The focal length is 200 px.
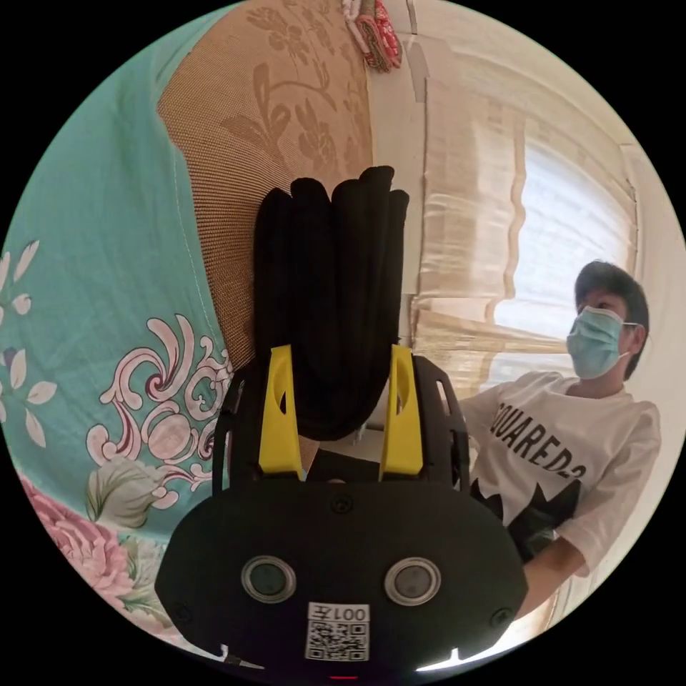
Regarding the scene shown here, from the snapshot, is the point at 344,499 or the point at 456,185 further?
the point at 456,185

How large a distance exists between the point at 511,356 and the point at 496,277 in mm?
790

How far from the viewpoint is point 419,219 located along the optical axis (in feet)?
3.79

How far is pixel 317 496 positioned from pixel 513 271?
1.85 m

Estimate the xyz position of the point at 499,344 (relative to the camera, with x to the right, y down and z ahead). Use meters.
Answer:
(1.373, -0.050, 1.504)

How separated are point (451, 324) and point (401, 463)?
5.636ft

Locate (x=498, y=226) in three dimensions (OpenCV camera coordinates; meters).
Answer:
(1.089, -0.878, 1.033)

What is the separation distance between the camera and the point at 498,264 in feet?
3.90

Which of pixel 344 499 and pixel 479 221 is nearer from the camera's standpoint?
pixel 344 499

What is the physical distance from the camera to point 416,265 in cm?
135.1

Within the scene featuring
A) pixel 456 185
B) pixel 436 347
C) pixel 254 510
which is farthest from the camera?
pixel 436 347

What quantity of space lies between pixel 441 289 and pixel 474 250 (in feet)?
1.29

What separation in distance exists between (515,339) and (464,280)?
2.553 feet

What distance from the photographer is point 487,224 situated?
3.446 feet

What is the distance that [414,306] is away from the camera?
154.2 cm

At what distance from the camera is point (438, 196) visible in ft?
3.38

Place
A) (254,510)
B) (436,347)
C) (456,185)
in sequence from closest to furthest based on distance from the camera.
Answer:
(254,510) < (456,185) < (436,347)

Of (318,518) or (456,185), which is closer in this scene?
(318,518)

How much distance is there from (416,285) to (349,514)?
158.7 cm

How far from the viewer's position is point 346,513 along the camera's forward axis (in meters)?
0.04

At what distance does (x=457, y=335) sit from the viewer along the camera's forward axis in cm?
156.9

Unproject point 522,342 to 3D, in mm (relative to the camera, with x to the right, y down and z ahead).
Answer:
(1624, -64, 1430)

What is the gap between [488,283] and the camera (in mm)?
1289
